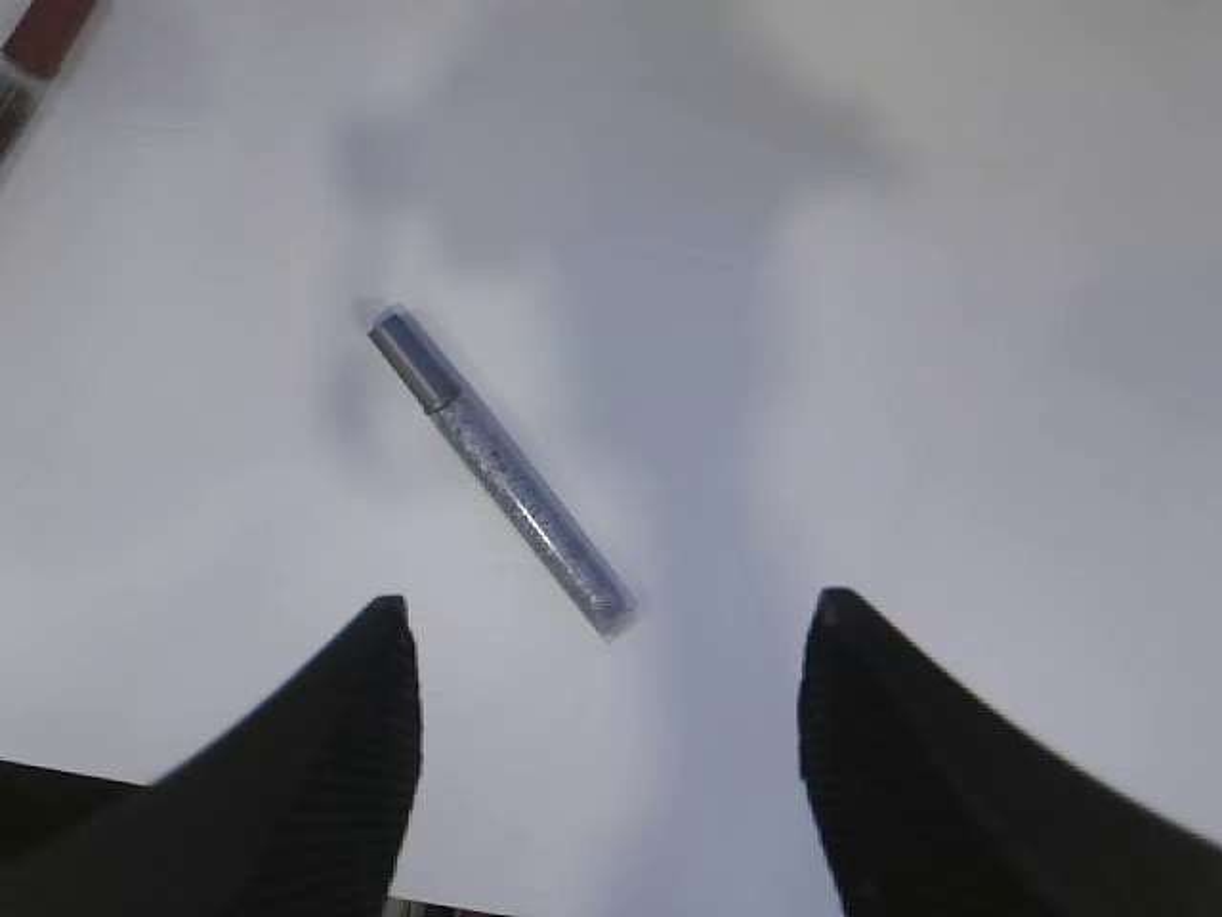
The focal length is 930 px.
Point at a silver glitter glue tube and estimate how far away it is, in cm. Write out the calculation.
Pixel: (443, 392)
Opposite edges: (382, 316), (626, 627)
Apparent span = sqrt((626 - 382)^2 + (627 - 316)^2) = 395 px
Real span: about 13.2 cm
Depth = focal length * real span / apparent span = 930 * 13.2 / 395 = 31.1 cm
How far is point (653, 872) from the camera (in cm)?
33.9
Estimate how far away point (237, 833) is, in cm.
6.9
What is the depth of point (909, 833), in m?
0.085
